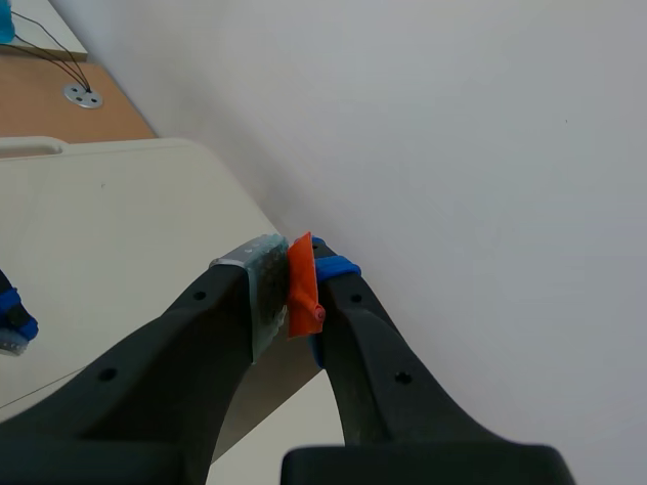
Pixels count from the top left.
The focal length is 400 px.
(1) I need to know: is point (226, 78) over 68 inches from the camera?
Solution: No
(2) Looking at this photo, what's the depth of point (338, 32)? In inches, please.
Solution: 23.8 inches
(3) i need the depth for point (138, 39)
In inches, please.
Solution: 33.4 inches
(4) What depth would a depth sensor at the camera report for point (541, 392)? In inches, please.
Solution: 23.8 inches
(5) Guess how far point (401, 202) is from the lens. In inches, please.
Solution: 24.9 inches
